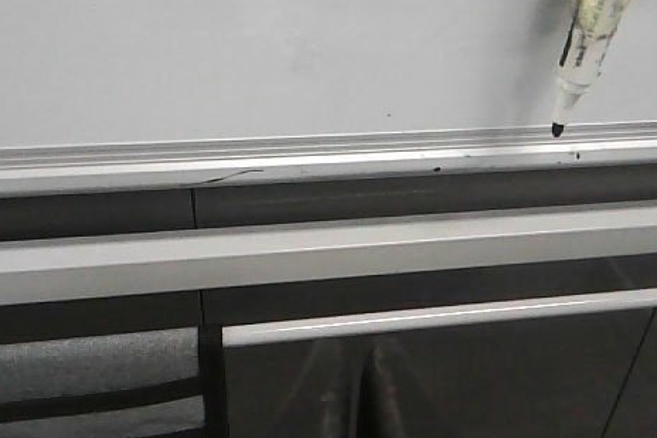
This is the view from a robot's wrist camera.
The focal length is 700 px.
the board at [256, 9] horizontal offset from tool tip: 3.3 cm to the left
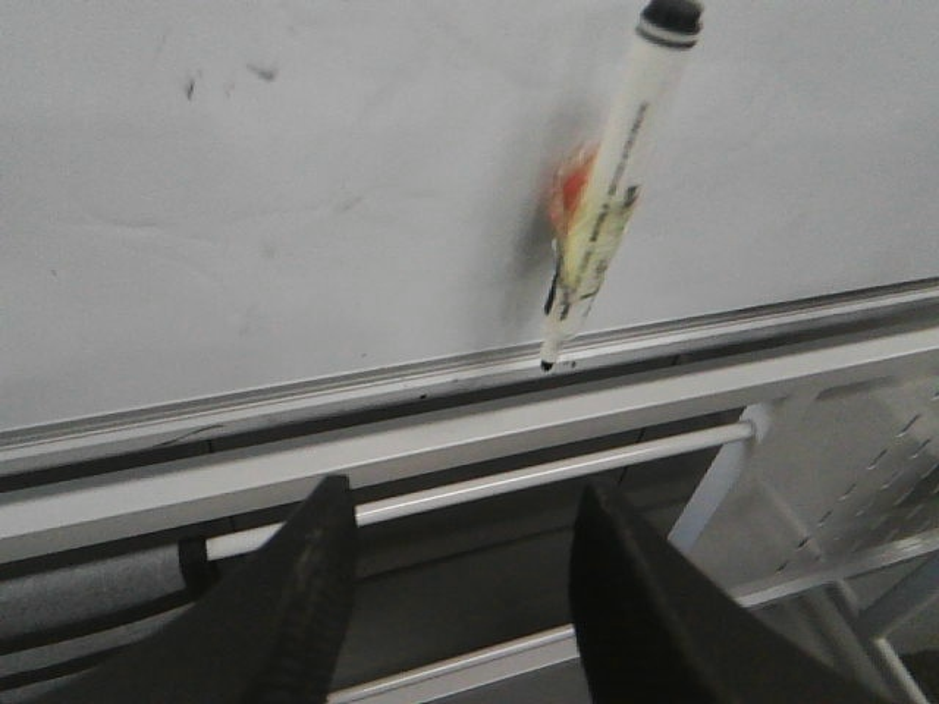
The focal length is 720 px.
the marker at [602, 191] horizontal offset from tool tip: 4.0 cm to the right
